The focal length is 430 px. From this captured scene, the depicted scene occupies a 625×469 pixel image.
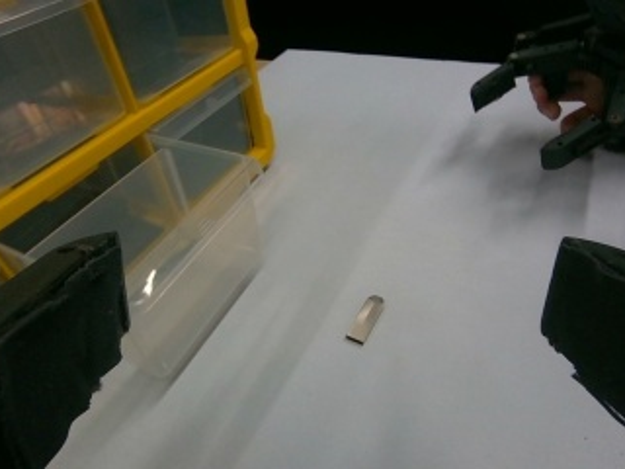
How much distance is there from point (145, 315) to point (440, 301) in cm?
18.9

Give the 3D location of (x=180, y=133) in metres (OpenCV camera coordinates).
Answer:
(-0.097, -0.074, 0.307)

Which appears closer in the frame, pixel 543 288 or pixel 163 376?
pixel 163 376

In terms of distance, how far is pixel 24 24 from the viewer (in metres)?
0.206

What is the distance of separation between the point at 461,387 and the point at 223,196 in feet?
0.567

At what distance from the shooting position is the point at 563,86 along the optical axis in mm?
366

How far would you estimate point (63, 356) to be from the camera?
6.6cm

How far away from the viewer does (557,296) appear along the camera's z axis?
0.086m

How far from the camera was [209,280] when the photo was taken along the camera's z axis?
0.256 metres

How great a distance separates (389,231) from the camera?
1.138 feet

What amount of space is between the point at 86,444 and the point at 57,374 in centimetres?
21.7

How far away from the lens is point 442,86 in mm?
527

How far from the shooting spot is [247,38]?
0.352 metres

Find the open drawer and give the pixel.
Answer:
(176,256)

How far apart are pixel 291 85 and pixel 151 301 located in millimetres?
445

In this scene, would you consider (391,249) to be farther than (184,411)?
Yes

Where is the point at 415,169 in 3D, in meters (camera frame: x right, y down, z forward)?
(0.097, -0.062, 0.407)

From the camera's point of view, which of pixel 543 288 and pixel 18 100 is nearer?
pixel 18 100
